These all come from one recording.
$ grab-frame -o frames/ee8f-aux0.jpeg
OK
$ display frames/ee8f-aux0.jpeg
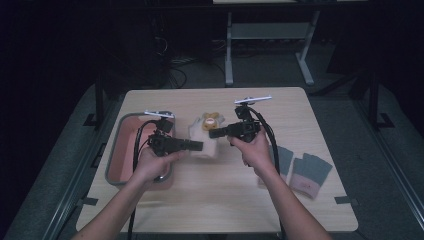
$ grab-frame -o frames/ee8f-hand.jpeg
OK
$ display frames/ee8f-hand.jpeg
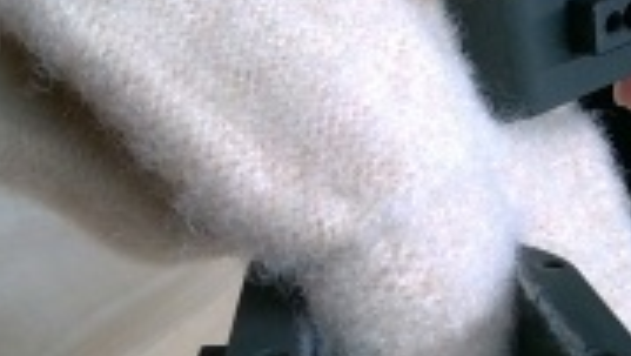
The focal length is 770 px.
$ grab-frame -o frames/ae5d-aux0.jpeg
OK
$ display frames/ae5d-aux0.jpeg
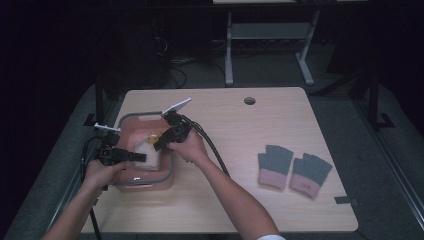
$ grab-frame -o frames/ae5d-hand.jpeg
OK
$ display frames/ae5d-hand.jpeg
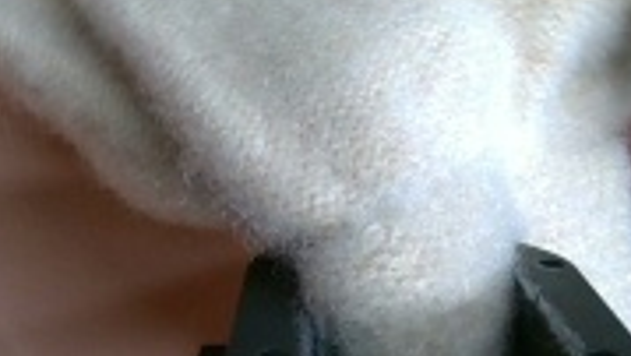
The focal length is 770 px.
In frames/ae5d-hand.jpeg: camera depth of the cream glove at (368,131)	8.6 cm
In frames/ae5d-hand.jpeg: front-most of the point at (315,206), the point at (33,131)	the point at (315,206)
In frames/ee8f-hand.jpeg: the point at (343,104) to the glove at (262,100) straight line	1.5 cm
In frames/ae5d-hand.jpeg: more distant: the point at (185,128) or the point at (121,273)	the point at (121,273)
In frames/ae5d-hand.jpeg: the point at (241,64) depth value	9.0 cm
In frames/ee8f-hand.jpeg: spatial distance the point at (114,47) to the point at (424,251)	3.8 cm
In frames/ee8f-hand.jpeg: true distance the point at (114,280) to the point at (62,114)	18.9 cm
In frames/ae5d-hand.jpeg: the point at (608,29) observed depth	10.0 cm
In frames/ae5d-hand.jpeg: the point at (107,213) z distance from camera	16.6 cm
